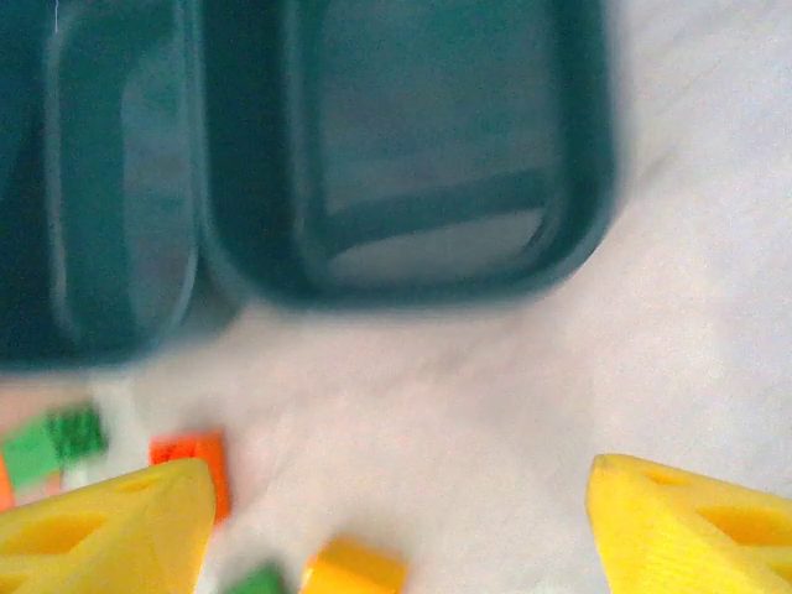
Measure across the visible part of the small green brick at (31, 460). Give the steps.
Actual size ≈ 3.1 cm
Edges: (22, 427), (38, 481)
Size in the image = √((38 − 22)² + (481 − 427)²) = 56 px
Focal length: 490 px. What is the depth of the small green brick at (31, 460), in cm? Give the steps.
Depth = focal length × actual size ÷ size in the image = 490 × 3.1 ÷ 56 = 27.1 cm
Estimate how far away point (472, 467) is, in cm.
23.1
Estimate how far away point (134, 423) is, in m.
0.285
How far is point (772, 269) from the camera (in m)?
0.200
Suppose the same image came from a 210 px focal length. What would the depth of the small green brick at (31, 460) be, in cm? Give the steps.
Depth = focal length × actual size ÷ size in the image = 210 × 3.1 ÷ 56 = 11.6 cm
